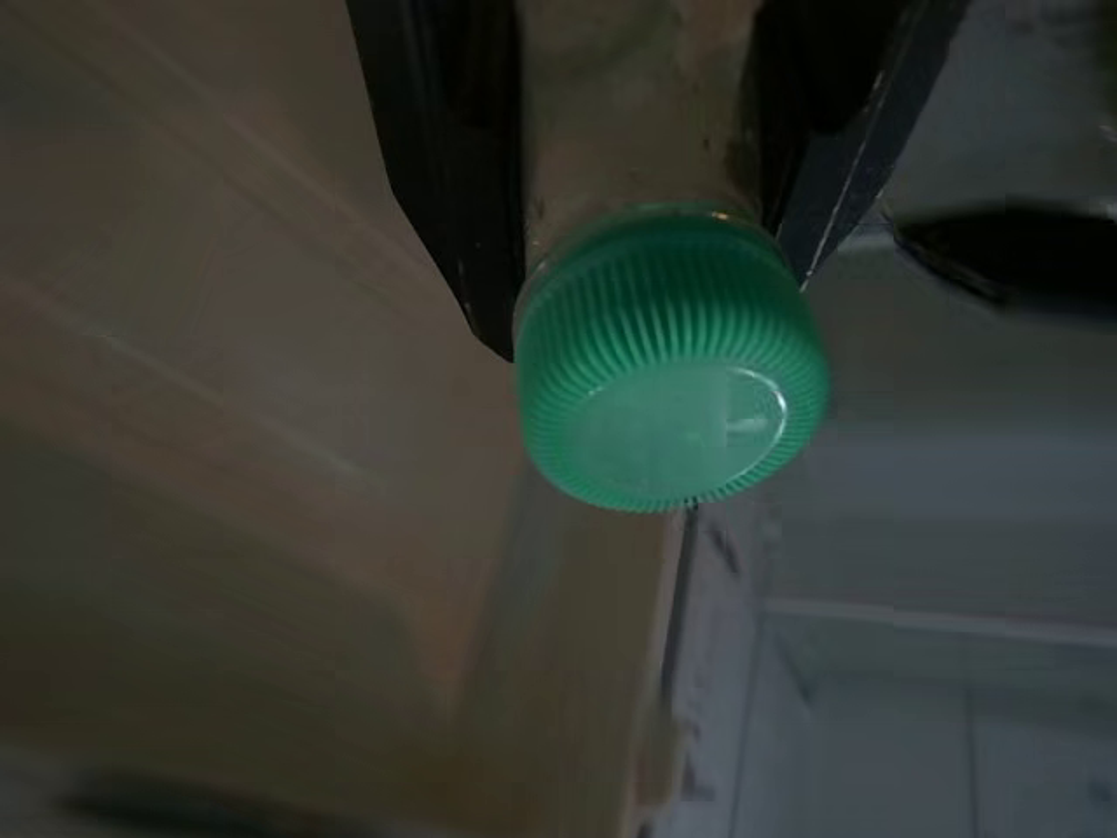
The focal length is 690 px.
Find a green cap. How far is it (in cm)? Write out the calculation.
Location: (669, 360)
Endpoints: (516, 387), (811, 322)
Apparent size = sqrt((811 - 516)^2 + (387 - 322)^2) = 302 px
True size ≈ 2.9 cm
Depth = focal length * true size / apparent size = 690 * 2.9 / 302 = 6.6 cm
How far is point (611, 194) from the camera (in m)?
0.07
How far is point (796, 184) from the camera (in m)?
0.07
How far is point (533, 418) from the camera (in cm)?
6.9
